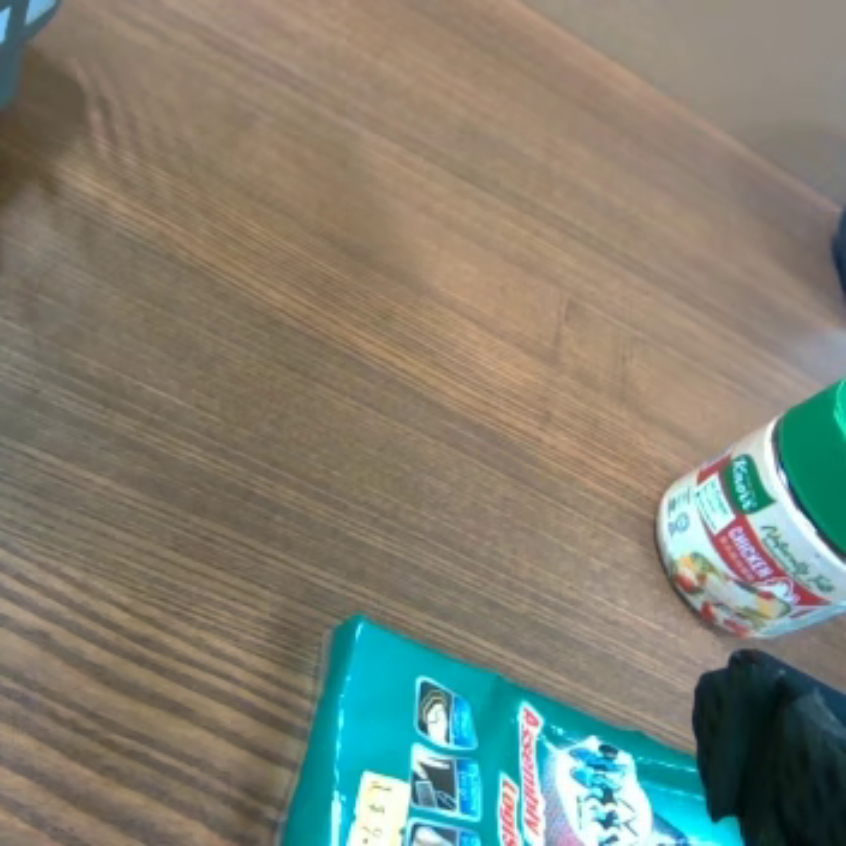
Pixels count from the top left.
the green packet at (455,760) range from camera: 0.195 meters.
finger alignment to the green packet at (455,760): 0.027 meters right, 0.091 meters down.
